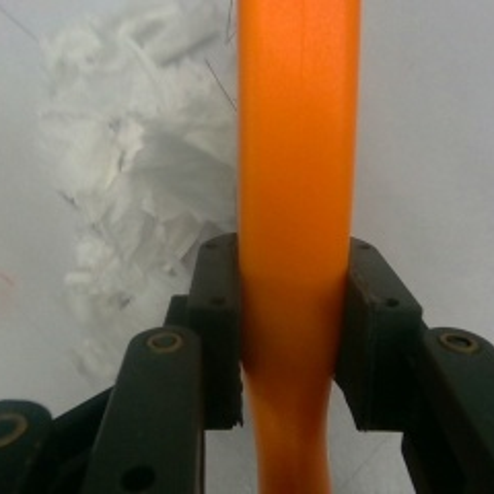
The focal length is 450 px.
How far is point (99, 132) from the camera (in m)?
0.19
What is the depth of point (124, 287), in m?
0.18
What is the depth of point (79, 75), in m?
0.19
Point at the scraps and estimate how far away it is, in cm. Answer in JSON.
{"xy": [138, 175], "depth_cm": 18.4}
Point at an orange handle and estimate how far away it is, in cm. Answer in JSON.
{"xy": [299, 155], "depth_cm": 8.2}
